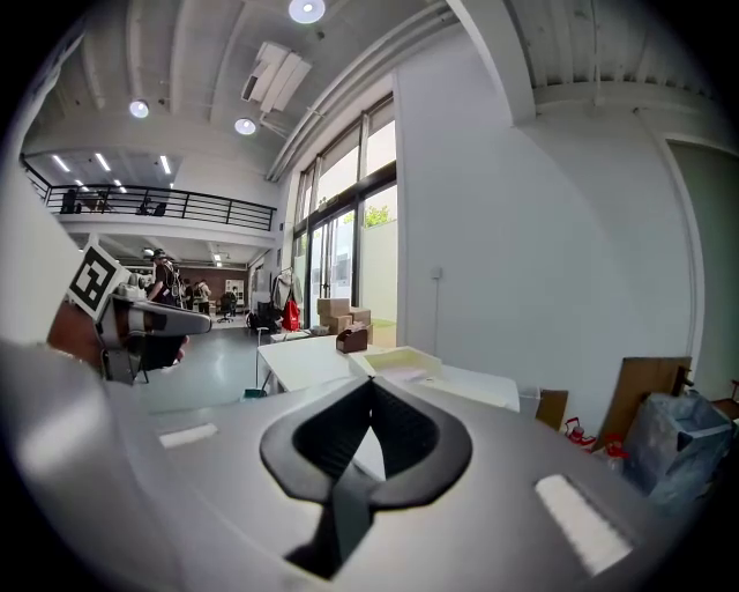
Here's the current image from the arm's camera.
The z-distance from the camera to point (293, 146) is 342.3 centimeters.
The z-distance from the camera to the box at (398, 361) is 77.9 centimeters.
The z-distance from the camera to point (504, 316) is 97.3 centimeters.
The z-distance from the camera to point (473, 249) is 112.4 centimeters.
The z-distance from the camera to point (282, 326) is 320.0 centimeters.
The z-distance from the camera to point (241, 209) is 414.7 centimeters.
